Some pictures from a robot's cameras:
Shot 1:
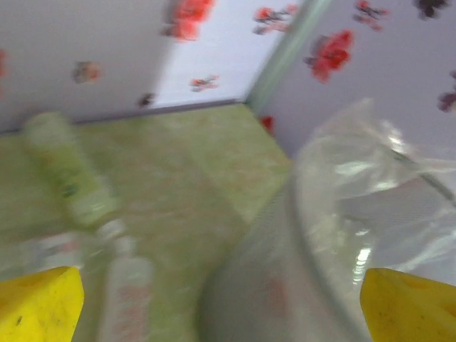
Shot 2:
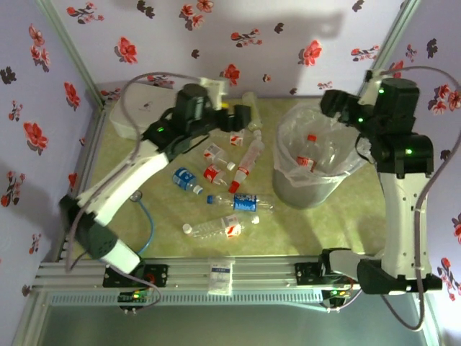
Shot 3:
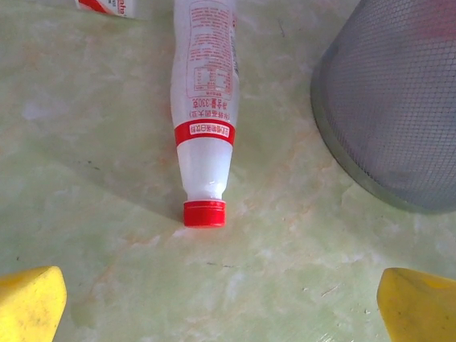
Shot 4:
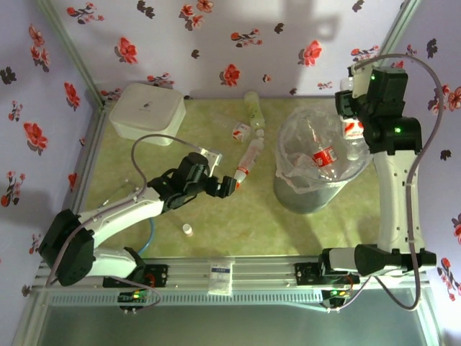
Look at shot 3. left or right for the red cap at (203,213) Should be left.
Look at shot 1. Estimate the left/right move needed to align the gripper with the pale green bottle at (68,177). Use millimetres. Looks like 212 mm to the left.
